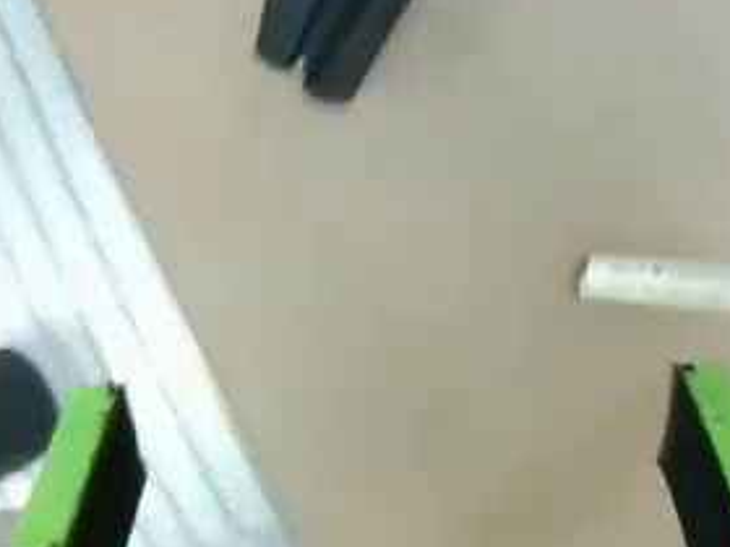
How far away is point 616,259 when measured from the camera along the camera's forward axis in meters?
0.332

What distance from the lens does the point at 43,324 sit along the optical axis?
1.821 ft

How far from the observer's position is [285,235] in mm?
359

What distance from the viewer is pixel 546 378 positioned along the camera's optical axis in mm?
346

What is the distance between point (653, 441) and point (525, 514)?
5.7 centimetres

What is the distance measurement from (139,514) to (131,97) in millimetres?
296

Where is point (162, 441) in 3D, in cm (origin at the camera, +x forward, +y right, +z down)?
(54.7, -11.8, 10.0)

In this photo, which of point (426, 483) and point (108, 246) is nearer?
point (426, 483)

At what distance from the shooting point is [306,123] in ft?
1.145

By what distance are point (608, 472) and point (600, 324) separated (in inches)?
2.30

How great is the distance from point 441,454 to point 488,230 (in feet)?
0.292

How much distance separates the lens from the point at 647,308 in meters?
0.333

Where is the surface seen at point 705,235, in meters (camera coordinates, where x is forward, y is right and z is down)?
(0.323, 0.121, -0.011)

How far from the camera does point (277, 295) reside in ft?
1.195

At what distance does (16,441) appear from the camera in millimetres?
532

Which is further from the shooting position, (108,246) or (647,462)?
(108,246)

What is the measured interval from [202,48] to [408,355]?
0.141 metres

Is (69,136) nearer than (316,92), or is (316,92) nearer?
(316,92)

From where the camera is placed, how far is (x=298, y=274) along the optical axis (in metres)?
0.361

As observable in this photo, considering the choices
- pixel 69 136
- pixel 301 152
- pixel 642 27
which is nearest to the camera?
pixel 642 27

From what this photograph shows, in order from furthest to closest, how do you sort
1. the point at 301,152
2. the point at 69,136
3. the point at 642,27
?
the point at 69,136 > the point at 301,152 > the point at 642,27

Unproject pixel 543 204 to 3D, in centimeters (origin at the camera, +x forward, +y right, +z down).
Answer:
(33.4, 6.4, -2.4)

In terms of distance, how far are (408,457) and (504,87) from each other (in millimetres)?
145
